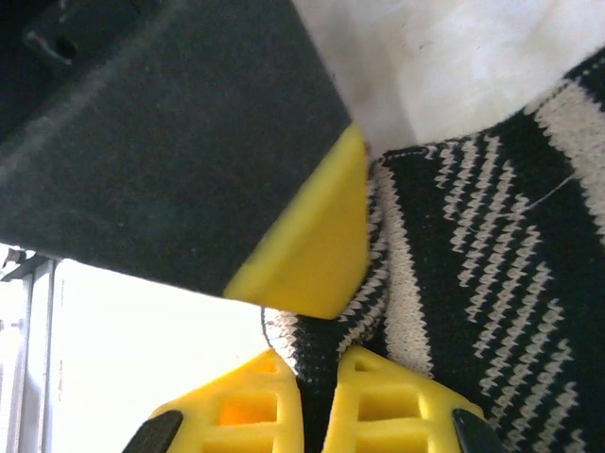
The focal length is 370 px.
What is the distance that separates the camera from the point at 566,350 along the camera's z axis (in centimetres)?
7.3

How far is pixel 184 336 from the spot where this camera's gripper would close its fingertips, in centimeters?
7.0

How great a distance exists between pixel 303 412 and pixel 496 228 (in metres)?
0.058

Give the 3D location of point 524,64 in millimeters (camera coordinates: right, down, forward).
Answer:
(55, -42, 92)

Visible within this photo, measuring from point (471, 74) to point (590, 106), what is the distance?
0.030m

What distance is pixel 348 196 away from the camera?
0.207ft

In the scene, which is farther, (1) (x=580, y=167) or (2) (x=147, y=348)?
(2) (x=147, y=348)

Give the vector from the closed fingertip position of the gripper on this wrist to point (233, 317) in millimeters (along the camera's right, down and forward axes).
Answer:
(-25, -4, 38)

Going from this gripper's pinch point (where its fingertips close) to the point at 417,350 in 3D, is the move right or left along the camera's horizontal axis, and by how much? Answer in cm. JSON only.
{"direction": "right", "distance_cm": 2.6}

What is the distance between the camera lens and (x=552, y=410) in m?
0.072

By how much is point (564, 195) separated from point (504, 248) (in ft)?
0.055

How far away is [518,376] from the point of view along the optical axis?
0.076m

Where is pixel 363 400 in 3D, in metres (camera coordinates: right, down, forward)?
(0.012, 0.032, 0.070)

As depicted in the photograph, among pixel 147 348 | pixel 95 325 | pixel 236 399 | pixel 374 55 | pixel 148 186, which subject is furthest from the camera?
pixel 95 325

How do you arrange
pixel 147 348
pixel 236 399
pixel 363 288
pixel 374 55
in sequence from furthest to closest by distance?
pixel 147 348 > pixel 374 55 > pixel 363 288 > pixel 236 399

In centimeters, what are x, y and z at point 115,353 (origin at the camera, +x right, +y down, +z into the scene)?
(-8.6, 5.7, 17.0)

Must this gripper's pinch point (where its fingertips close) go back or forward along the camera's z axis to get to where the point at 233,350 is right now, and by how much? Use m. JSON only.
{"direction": "forward", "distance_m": 0.035}

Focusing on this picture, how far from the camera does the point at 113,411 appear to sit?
0.532 feet

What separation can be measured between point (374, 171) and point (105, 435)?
0.533 feet

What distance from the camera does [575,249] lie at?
7.6 centimetres

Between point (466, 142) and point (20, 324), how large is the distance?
284mm

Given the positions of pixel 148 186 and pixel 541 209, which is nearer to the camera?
pixel 148 186

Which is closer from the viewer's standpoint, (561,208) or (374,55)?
(561,208)

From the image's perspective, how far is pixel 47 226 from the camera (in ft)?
0.141

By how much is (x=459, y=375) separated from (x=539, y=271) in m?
0.028

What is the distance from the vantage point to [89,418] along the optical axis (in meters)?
0.172

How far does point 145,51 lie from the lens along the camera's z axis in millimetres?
46
